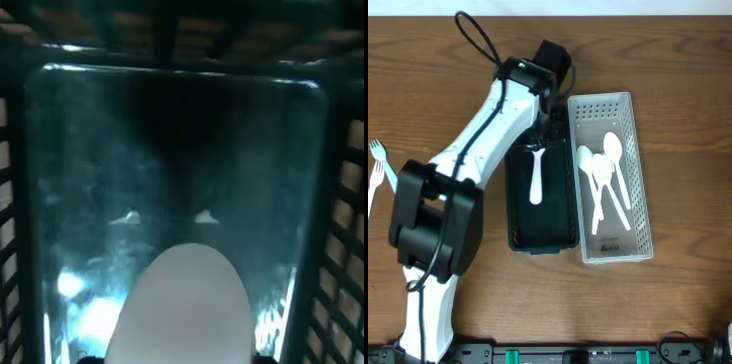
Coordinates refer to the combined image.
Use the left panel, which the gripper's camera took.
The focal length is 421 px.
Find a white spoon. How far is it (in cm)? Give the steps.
Pixel: (178, 347)
Edge pixels: (106, 353), (255, 353)
Size in the image = 255 - 106 = 149 px
Actual size ≈ 3.2 cm
Distance from the camera = focal length * actual size / size in the image = 421 * 3.2 / 149 = 9.0 cm
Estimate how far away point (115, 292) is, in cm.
15.8
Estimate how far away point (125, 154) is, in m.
0.140
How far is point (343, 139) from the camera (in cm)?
13.1
